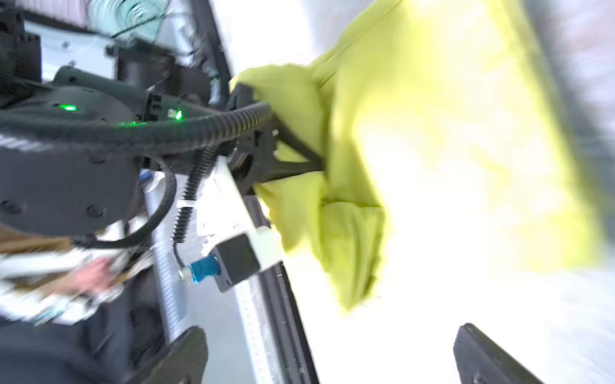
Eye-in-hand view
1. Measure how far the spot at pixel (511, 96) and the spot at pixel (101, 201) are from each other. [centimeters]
24.7 cm
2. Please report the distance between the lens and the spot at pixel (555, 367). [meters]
0.167 m
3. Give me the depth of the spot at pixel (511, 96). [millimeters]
160 mm
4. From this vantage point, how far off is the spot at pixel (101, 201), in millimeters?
136 mm
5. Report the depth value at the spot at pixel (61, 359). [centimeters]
81.4 cm
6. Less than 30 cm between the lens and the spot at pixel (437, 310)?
Yes
